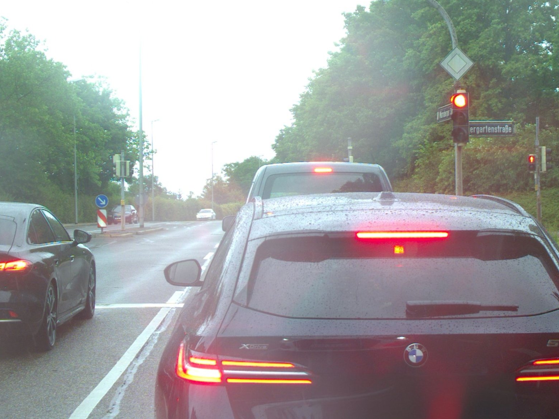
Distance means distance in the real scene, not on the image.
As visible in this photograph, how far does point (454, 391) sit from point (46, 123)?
77450mm

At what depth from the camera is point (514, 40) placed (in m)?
57.6

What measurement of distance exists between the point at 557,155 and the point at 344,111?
24.6 metres

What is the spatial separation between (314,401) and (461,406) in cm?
49

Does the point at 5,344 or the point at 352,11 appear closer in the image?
the point at 5,344

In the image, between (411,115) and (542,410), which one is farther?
(411,115)

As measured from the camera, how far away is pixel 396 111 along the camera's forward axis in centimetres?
6442

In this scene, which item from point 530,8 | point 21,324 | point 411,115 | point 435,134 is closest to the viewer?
point 21,324

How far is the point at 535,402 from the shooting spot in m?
4.12

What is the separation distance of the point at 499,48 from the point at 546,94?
10.2 ft

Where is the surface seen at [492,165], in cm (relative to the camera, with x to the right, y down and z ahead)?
(890, -185, 5153)

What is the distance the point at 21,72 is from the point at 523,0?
3516 cm

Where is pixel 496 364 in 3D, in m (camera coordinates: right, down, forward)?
(0.73, 0.52, 4.14)

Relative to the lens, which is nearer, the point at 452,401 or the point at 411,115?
the point at 452,401

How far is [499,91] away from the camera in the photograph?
188 feet

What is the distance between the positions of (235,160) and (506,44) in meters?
47.7

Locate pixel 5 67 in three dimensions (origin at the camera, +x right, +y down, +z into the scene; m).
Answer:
(-16.03, -8.25, 72.36)

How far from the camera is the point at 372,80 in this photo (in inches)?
2590

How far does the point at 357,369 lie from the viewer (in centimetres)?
419

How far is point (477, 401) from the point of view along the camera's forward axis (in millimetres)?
4143

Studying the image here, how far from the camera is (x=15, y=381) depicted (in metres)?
10.6

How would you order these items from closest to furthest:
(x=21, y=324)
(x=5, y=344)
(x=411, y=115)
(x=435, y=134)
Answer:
(x=21, y=324), (x=5, y=344), (x=435, y=134), (x=411, y=115)

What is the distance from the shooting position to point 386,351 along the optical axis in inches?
165
